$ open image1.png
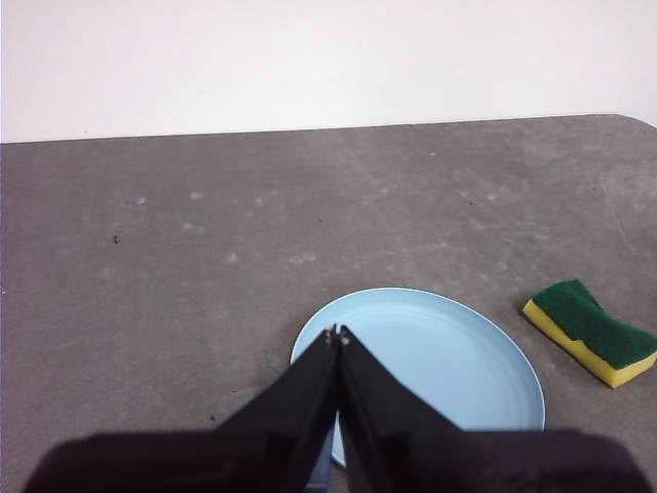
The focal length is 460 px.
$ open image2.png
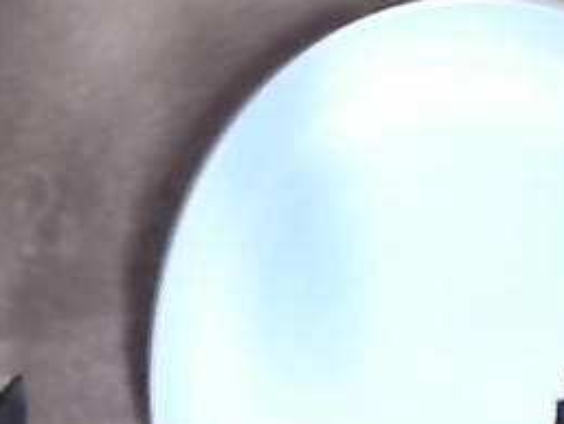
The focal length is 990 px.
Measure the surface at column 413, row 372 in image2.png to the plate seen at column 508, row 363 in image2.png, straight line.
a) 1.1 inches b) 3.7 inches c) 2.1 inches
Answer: a) 1.1 inches
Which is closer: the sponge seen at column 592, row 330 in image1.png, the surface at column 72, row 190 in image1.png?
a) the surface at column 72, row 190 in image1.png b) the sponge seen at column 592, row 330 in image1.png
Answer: b) the sponge seen at column 592, row 330 in image1.png
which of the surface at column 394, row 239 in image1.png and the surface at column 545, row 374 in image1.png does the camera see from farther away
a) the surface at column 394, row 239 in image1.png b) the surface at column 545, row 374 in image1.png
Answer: a) the surface at column 394, row 239 in image1.png
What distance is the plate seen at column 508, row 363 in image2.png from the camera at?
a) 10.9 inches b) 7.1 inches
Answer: a) 10.9 inches
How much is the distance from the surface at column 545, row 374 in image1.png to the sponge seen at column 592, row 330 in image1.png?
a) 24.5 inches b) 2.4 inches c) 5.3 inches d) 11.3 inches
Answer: b) 2.4 inches
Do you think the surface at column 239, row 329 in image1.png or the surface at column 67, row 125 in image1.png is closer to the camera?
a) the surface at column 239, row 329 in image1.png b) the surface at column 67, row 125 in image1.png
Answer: a) the surface at column 239, row 329 in image1.png
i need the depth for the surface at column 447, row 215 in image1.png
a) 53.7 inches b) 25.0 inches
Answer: b) 25.0 inches
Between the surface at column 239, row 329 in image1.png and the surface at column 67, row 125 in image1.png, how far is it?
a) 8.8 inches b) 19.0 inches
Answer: b) 19.0 inches
